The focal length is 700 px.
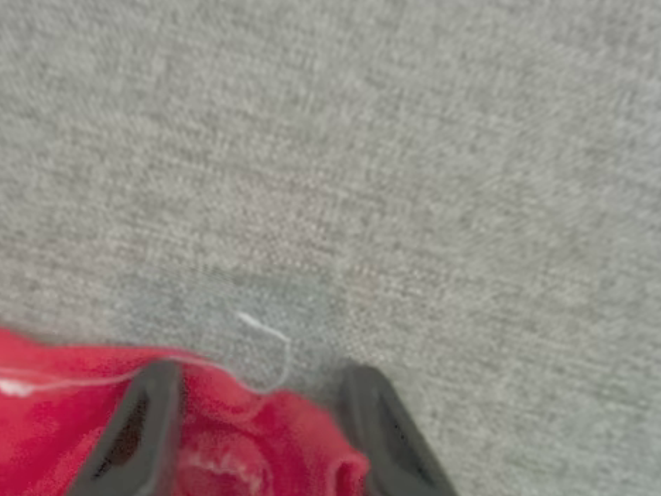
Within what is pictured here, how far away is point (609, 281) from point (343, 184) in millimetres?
39

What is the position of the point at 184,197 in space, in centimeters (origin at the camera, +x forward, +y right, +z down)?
(9.8, -2.1, -0.7)

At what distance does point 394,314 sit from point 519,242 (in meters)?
0.020

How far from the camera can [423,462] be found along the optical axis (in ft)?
0.284

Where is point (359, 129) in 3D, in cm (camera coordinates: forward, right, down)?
(10.2, 0.4, -1.7)

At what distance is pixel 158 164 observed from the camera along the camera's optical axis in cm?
9.8

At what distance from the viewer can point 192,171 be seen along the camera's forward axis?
0.324 ft

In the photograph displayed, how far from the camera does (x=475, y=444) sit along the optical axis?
0.321ft

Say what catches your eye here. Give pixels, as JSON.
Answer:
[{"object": "loose white thread", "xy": [263, 325]}]

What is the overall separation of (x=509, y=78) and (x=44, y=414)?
0.270 ft

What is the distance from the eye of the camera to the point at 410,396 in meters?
0.098

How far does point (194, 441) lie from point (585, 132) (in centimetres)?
7.1

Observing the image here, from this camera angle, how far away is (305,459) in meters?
0.097

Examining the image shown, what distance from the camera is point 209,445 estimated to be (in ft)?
0.320

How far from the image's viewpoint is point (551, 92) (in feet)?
0.350
